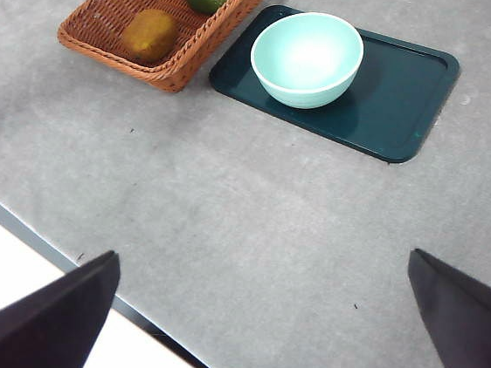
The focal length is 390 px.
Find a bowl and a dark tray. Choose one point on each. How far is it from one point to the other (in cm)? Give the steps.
Bowl: pixel (306, 56), depth ≈ 47.4 cm
Dark tray: pixel (383, 117), depth ≈ 43.4 cm
Gap in the image plane ≈ 11.3 cm
Depth gap = 47.4 − 43.4 = 4.0 cm
Straight-line distance = √(gap in the image plane² + depth gap²) = √(11.3² + 4.0²) = 12.0 cm
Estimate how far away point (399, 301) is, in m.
0.340
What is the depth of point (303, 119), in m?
0.448
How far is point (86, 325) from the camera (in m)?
0.105
